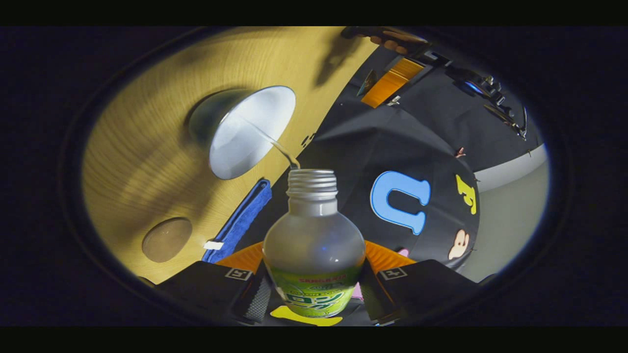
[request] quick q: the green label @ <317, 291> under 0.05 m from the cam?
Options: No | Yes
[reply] No
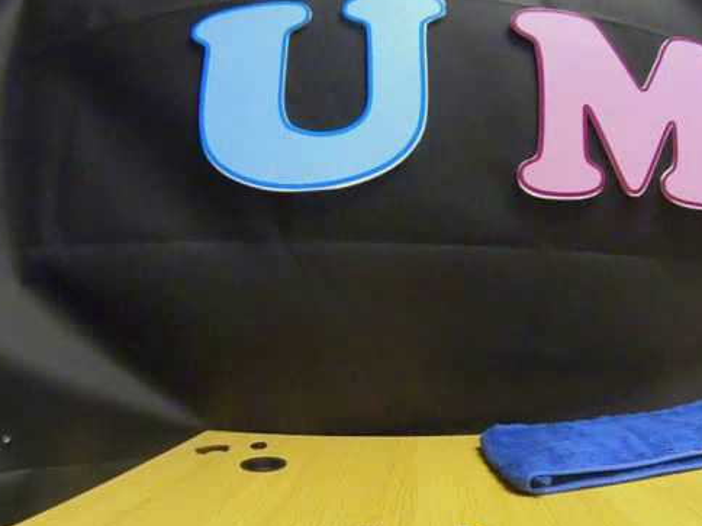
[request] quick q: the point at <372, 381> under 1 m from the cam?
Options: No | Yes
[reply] Yes
